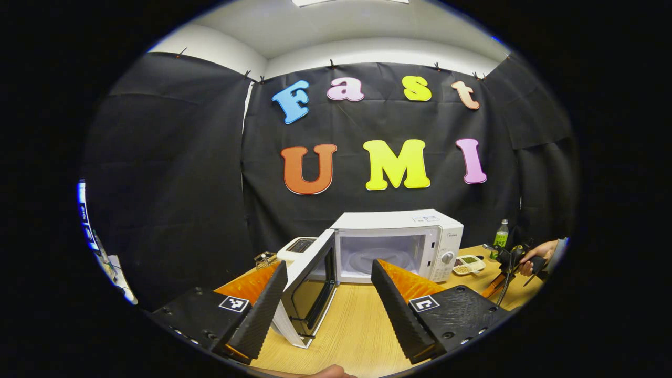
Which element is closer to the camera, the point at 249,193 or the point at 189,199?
the point at 189,199

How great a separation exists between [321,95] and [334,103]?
122 millimetres

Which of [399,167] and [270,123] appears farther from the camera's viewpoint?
[270,123]

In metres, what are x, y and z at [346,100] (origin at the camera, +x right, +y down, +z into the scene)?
(0.069, -0.623, 0.868)

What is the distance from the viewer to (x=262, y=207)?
904mm

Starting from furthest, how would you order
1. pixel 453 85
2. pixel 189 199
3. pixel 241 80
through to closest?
1. pixel 241 80
2. pixel 453 85
3. pixel 189 199

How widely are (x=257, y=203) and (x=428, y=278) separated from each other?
0.928 meters

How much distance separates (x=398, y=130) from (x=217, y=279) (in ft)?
4.544

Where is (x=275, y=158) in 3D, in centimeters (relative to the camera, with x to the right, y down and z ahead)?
(-33.9, -21.7, 90.2)

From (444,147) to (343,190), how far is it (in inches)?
24.64

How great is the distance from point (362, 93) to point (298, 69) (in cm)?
60.5

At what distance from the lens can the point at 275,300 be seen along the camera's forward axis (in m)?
0.092

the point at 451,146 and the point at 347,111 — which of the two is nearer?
the point at 451,146

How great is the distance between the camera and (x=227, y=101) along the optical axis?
76.0 cm

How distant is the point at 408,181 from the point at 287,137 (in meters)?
0.728

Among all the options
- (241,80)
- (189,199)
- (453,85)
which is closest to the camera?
(189,199)

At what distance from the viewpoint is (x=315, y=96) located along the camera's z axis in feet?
2.953

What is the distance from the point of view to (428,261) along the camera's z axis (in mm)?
421

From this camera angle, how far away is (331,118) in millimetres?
884

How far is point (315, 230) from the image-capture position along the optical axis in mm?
868

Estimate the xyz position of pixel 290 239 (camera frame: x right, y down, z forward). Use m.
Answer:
(-0.250, 0.303, 0.886)

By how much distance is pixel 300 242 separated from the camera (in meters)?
0.570

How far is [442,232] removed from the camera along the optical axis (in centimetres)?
38.4
